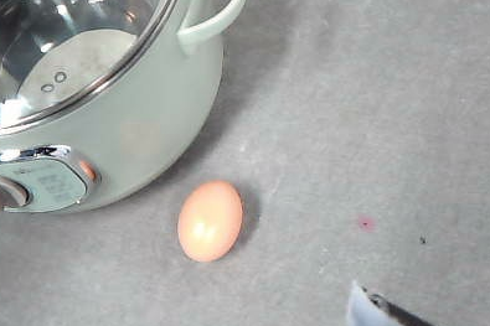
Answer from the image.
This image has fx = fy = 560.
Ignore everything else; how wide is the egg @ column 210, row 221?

4.5 centimeters.

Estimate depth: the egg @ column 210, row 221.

37.3 centimeters.

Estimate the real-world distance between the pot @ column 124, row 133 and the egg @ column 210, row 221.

8.2 centimeters.

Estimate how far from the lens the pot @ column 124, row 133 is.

35.4 centimeters.

